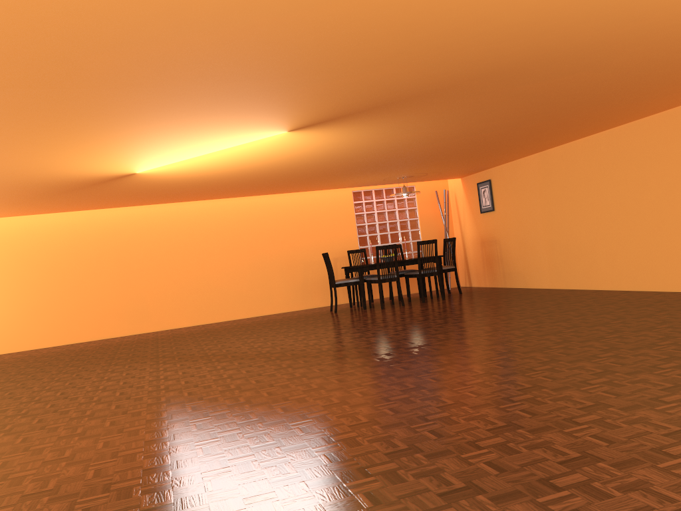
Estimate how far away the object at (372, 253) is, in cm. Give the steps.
Endpoints: (371, 239), (371, 263)
Physical size ≈ 32.6 cm
Size in the image = 263 - 239 = 24 px
Focal length ≈ 590 px
Distance = focal length · physical size / size in the image = 590 · 32.6 / 24 = 801.4 cm
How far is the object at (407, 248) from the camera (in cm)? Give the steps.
Endpoints: (406, 241), (406, 258)
Physical size ≈ 24.3 cm
Size in the image = 258 - 241 = 17 px
Distance = focal length · physical size / size in the image = 590 · 24.3 / 17 = 843.4 cm
